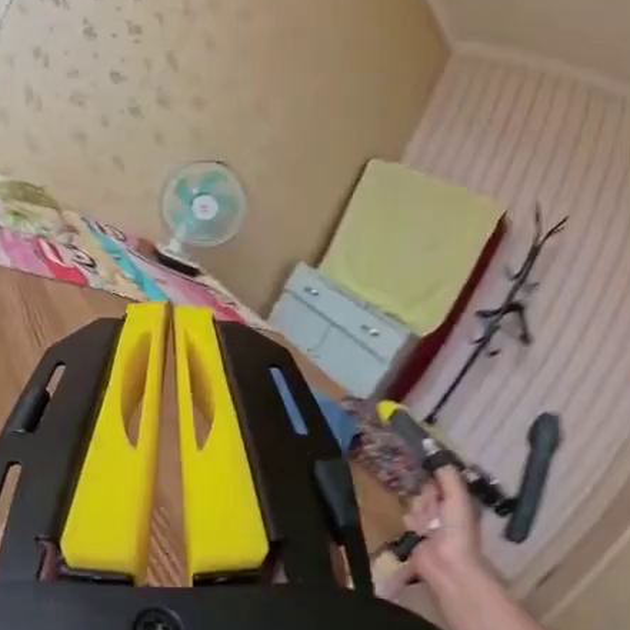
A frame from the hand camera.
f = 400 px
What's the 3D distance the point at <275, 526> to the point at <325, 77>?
2.45 m.
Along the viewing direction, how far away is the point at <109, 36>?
1.16 m.
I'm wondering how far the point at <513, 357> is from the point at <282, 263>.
1.56 m.
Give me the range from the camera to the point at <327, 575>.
0.06 m.
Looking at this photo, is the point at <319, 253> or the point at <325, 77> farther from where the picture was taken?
The point at <319, 253>.
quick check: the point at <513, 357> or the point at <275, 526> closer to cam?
The point at <275, 526>.
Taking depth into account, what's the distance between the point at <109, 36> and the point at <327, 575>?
1.71 m.
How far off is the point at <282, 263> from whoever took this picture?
2.55 m.
